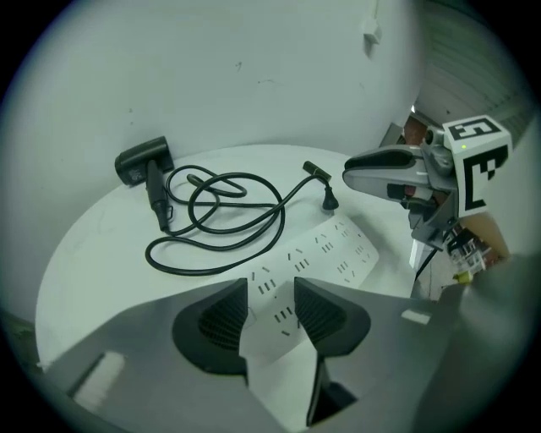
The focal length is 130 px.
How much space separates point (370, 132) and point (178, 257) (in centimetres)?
117.7

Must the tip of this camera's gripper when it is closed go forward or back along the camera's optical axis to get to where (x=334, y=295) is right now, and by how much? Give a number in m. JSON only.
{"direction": "back", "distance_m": 0.048}

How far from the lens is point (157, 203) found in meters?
0.150

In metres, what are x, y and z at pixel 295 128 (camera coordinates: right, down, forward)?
(0.090, -0.306, 0.394)

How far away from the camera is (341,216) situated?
0.176 m

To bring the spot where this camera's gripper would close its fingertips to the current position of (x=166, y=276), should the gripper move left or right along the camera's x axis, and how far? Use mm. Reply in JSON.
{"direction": "left", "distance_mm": 127}

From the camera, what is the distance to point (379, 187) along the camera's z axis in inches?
4.51

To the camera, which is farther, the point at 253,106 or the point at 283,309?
the point at 253,106

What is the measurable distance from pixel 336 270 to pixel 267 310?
79 mm

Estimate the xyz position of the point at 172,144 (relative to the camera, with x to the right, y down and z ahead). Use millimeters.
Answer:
(-228, -168, 233)

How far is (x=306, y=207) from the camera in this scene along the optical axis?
8.48 inches

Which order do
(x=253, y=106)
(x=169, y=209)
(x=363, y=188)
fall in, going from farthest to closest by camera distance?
(x=253, y=106) → (x=169, y=209) → (x=363, y=188)

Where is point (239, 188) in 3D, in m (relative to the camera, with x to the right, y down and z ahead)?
(-0.049, -0.044, 0.199)

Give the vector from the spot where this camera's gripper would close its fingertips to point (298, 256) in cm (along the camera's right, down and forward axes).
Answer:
(2.1, -1.2, 1.4)

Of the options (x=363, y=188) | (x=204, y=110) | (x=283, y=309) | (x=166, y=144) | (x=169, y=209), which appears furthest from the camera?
(x=204, y=110)

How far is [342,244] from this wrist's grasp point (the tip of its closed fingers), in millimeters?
93

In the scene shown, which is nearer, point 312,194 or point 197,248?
point 197,248

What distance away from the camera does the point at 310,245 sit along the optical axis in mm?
130

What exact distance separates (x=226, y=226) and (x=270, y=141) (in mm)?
340

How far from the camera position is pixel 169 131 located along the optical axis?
20.9cm

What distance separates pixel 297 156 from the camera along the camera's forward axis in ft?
1.120

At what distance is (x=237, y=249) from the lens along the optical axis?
0.152 metres

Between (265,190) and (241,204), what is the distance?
56 millimetres

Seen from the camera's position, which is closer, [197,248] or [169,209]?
[197,248]

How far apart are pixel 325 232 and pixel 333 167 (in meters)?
0.274

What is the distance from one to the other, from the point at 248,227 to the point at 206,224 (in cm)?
6.2

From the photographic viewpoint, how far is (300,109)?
34.3 cm
